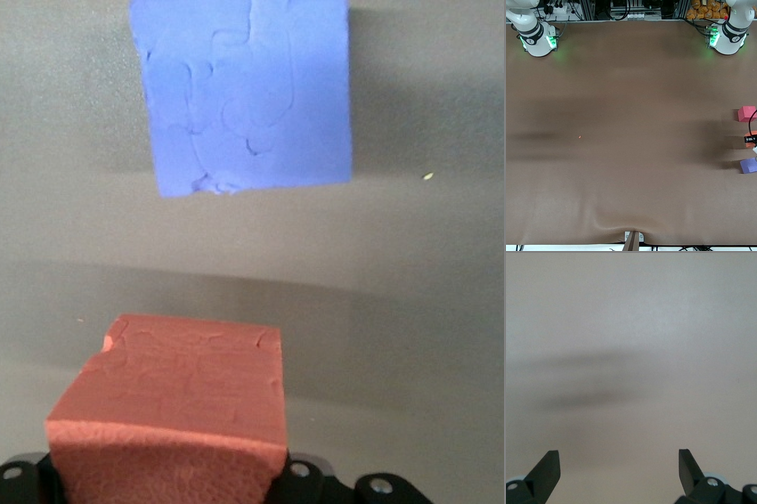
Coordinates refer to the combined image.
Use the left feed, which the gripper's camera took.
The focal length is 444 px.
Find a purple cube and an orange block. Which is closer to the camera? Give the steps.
Purple cube: at (239, 94), depth ≈ 13.2 cm
Orange block: at (174, 428), depth ≈ 10.9 cm
Compare the depths: 10.9 < 13.2
Answer: orange block
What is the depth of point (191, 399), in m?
0.119
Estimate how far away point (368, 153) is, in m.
0.185
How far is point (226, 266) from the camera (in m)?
0.215
